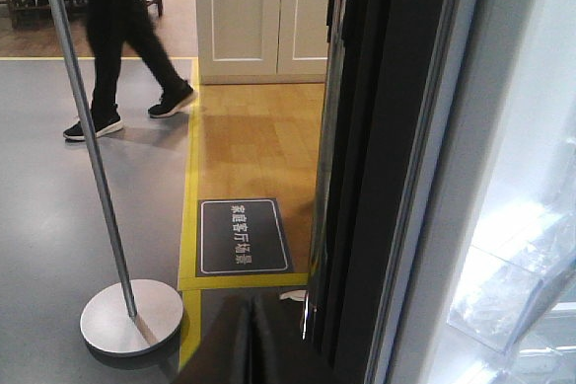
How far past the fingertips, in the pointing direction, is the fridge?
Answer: About 24.0 cm.
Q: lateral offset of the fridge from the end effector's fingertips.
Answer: Looks like 16.1 cm right.
